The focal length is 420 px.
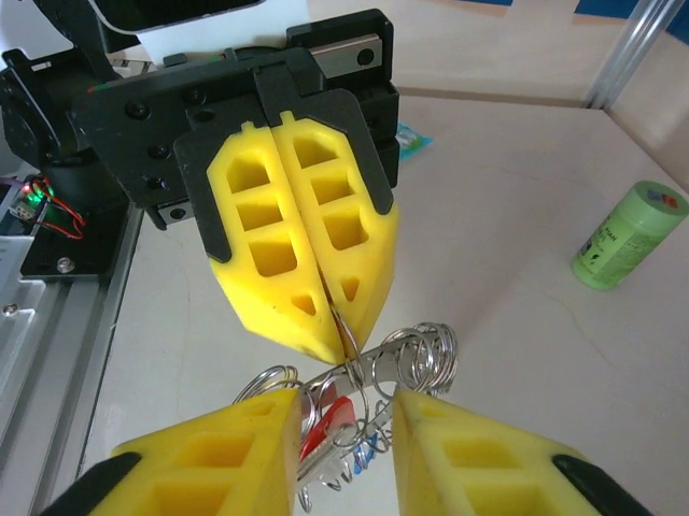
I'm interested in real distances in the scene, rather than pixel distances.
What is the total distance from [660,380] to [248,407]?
425mm

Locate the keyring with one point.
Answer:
(420, 360)

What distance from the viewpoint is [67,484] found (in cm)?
26.1

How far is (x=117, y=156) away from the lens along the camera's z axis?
12.7 centimetres

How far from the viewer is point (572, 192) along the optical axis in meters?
0.547

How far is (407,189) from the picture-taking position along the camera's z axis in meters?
0.502

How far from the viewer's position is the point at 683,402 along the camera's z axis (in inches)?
14.10

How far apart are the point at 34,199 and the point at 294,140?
377mm

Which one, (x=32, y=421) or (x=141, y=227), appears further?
(x=141, y=227)

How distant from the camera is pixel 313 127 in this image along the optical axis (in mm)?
116

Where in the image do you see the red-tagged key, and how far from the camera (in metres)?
(328, 423), 0.103 metres

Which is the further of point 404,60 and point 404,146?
point 404,60

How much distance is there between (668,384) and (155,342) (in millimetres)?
437

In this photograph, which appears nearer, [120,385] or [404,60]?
[120,385]

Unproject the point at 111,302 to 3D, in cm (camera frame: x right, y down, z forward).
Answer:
(-19.2, 3.7, 34.9)

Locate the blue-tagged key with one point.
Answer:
(367, 454)

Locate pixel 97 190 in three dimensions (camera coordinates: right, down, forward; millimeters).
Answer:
(-215, -59, 368)

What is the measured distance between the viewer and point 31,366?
305mm

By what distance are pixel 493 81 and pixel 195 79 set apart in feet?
2.369

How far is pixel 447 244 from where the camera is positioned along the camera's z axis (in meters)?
0.449
